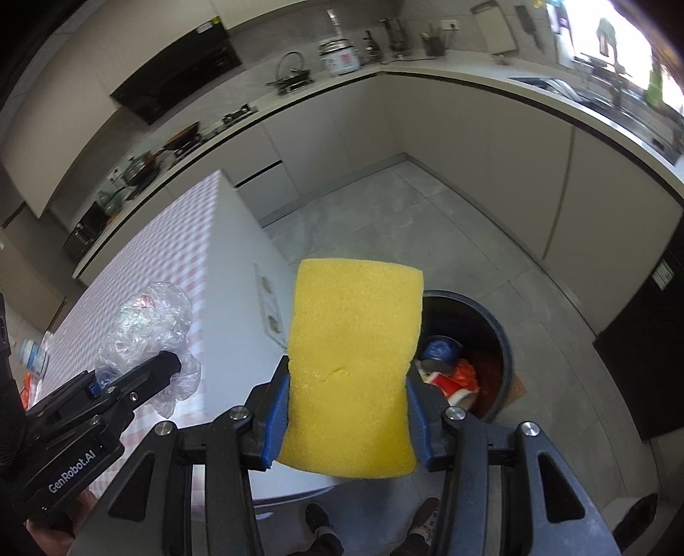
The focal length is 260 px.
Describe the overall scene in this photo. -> The photo shows a kitchen with pale cabinets, a long counter and a grey tiled floor. A black gripper holds a flat yellow object in front of a black bin, and another gripper at the left holds crumpled clear plastic. Pans and a cooker sit along the counter, and a sink is by the bright window at the upper right.
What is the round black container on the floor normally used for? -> Holding trash
Distance from the yellow sponge at pixel [352, 363] to the spot at pixel [505, 141]? Tell me briefly. -> Approximately 1.15 metres.
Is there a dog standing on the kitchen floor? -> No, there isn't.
